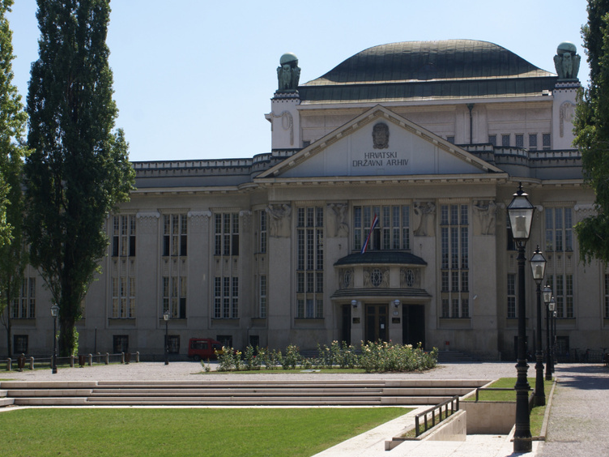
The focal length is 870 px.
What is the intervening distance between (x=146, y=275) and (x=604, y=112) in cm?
3575

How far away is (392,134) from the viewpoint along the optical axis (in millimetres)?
56053

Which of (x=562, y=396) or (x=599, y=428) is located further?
(x=562, y=396)

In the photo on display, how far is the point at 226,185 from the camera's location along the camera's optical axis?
200 feet

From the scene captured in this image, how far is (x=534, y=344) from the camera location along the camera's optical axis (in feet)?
183

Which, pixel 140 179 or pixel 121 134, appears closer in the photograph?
pixel 121 134

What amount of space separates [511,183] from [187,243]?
74.6ft

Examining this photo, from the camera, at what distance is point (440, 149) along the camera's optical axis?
182 ft

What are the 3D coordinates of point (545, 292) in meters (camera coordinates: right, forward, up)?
(9.83, 35.11, -2.59)

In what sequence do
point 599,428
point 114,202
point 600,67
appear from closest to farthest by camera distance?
1. point 599,428
2. point 600,67
3. point 114,202

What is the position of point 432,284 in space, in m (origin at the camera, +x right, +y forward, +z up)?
(8.12, 54.96, -3.58)

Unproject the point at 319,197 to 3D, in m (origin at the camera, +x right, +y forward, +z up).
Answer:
(0.99, 56.85, 2.05)

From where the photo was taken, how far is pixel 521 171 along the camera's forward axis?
56623 mm

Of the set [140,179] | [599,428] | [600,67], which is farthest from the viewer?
[140,179]

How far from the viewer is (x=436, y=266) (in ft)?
181

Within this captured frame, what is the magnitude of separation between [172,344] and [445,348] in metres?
19.5

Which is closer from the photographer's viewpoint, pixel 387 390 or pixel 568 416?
pixel 568 416

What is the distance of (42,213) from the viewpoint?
50.3 metres

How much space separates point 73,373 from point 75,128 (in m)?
16.0

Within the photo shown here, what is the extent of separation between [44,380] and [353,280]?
23.9 metres

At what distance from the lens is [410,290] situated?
177 ft

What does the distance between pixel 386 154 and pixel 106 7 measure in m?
19.5

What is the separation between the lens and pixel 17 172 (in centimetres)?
4607
